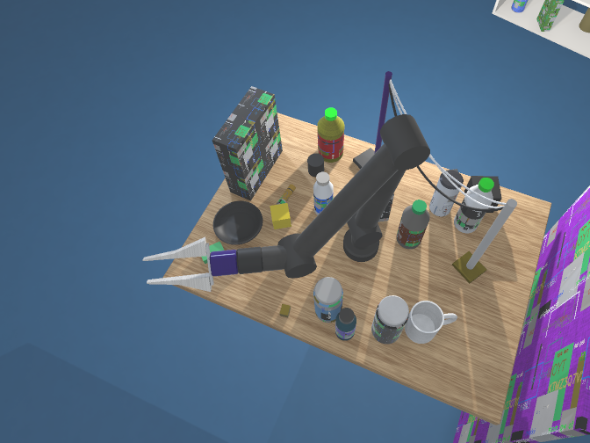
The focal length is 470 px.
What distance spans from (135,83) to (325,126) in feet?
4.888

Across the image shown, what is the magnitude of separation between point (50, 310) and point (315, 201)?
1.207 metres

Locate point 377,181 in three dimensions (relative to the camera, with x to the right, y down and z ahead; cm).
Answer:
(14.4, -7.0, 81.6)

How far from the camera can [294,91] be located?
221.4cm

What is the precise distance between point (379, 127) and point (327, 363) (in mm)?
892

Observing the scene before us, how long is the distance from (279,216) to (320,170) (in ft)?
0.569

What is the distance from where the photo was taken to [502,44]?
2281 millimetres

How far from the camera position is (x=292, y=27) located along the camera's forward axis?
2.423m

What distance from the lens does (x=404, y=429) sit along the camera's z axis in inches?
59.01

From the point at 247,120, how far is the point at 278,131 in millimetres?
157

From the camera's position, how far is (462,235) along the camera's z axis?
3.678 feet

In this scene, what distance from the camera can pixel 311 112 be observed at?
2.149 m

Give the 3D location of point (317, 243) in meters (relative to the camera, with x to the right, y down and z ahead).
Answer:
(0.044, 0.041, 0.908)

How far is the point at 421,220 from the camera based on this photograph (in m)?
1.008

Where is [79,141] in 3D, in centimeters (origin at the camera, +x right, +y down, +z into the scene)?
(-95.3, -35.3, 214.8)

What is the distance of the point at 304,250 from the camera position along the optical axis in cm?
92.2

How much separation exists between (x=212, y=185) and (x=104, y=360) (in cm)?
77.9

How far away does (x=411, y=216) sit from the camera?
1.010 m
